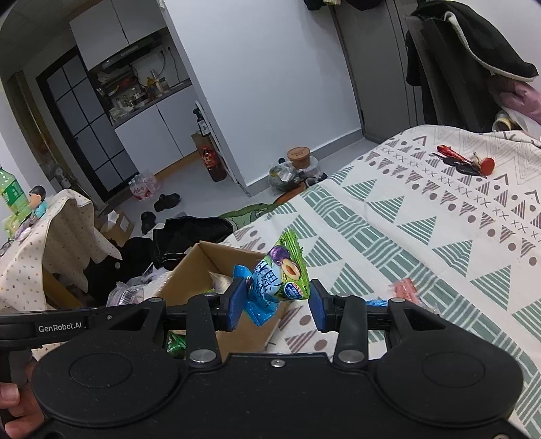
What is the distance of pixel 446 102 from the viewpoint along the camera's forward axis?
57.3cm

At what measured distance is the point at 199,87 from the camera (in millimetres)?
1181

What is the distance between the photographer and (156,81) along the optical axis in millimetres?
1976

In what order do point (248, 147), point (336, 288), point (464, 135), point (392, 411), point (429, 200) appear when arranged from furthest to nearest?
point (248, 147) → point (464, 135) → point (429, 200) → point (336, 288) → point (392, 411)

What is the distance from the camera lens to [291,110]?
140.7 centimetres

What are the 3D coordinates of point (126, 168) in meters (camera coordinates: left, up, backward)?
(1.852, 0.657, -2.653)

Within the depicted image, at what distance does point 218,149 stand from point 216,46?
0.722m

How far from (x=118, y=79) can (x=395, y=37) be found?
270.8cm

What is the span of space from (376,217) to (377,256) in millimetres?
89

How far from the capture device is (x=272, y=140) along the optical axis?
1.457m

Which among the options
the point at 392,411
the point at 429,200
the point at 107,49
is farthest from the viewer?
the point at 107,49

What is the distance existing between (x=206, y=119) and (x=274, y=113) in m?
0.427

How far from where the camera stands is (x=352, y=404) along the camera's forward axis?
41mm

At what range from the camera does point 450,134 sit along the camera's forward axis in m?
0.511

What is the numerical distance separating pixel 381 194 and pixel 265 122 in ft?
3.550

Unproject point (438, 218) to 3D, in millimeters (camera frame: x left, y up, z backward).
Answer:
(-279, 5, -376)

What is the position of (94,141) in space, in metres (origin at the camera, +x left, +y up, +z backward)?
(2.175, 0.957, -2.322)

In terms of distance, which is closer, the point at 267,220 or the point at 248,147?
the point at 267,220

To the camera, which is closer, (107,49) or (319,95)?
(319,95)

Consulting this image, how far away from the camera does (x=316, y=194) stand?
548 mm

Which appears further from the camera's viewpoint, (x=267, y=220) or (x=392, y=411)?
(x=267, y=220)

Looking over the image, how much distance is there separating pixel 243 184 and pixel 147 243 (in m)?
0.699

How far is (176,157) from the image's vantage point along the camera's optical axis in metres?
2.414
